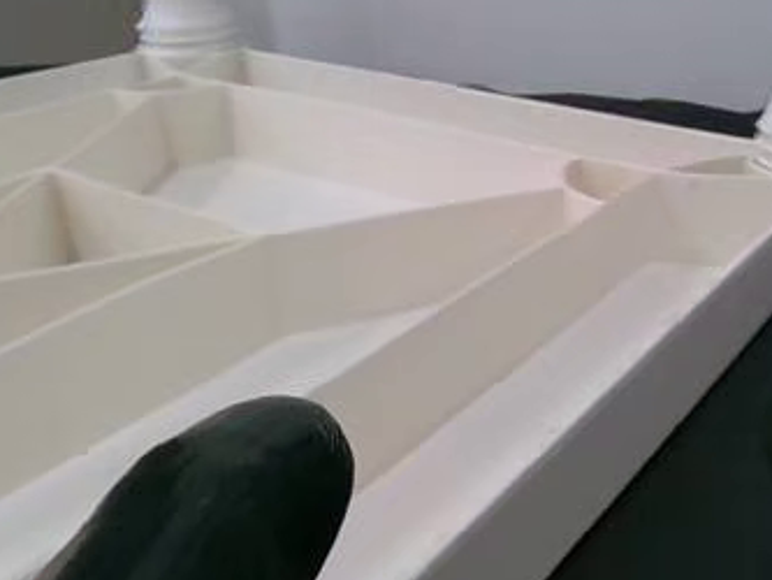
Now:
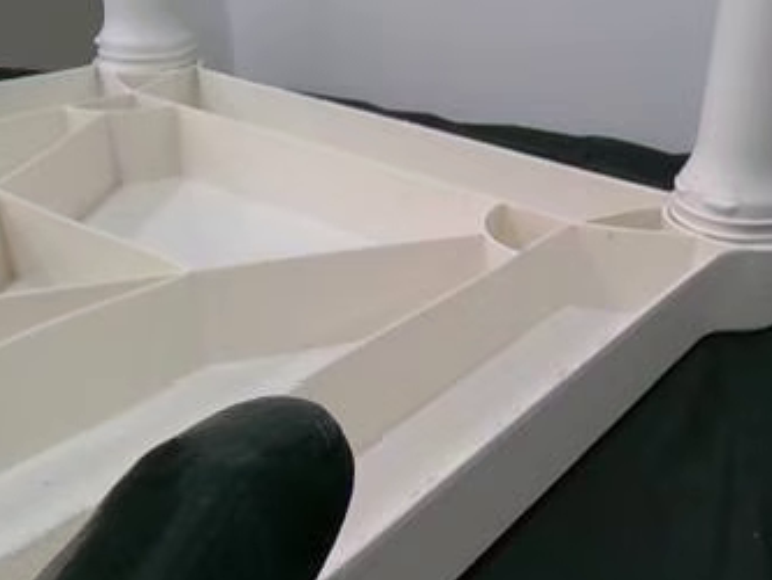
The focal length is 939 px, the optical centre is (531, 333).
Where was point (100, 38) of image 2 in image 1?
[142, 24]
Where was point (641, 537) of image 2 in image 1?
[767, 484]
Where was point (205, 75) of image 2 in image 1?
[251, 56]
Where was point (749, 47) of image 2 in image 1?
out of view
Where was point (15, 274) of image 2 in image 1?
[75, 252]
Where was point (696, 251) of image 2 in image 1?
out of view
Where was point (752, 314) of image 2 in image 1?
out of view
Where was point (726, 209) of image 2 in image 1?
out of view
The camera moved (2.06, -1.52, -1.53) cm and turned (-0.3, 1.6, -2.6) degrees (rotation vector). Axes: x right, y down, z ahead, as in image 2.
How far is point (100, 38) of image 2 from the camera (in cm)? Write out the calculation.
Same point in image 1: (142, 24)
Lens distortion: small
With the camera's turn undone = (142, 24) rotated by (0.3, -1.6, 2.6) degrees = (125, -3)
Shift in y = -3 − 38 = -41 px
Pixels from centre = -3 − 333 = -336 px
Depth = (focal length × move down − pixels from centre × move ahead) / shift = (939 × (-1.52) − (-336) × (-1.53)) / (-41) = (-1427.28 − 514.08) / (-41) = -1941.36 / (-41) = 47.4 cm
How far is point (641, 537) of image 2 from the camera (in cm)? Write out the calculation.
Same point in image 1: (767, 484)
Lens distortion: small
With the camera's turn undone = (767, 484) rotated by (0.3, -1.6, 2.6) degrees = (732, 488)
Shift in x = 732 − 641 = 91 px
Pixels from centre = 732 − 531 = 201 px
Depth = (focal length × move right − pixels from centre × move ahead) / shift = (939 × 2.06 − 201 × (-1.53)) / 91 = (1934.34 − (-307.53)) / 91 = 2241.87 / 91 = 24.6 cm
